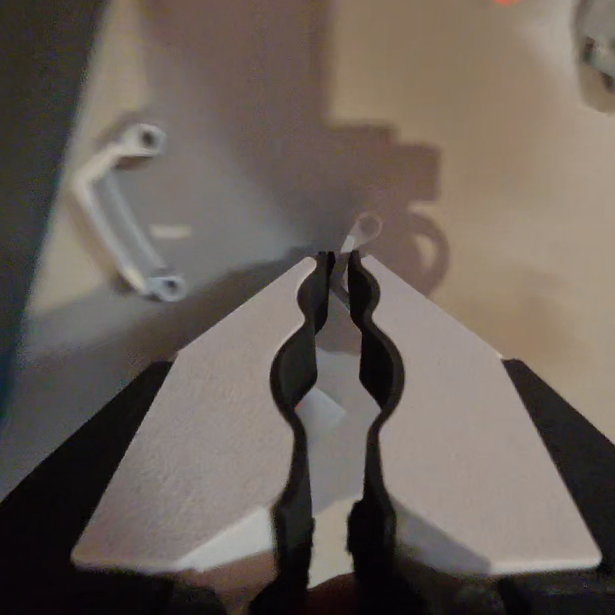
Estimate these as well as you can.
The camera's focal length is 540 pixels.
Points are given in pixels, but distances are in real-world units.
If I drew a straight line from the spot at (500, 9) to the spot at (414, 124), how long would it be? 38 mm
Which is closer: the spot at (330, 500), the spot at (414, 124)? The spot at (414, 124)
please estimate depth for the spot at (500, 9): 149 mm
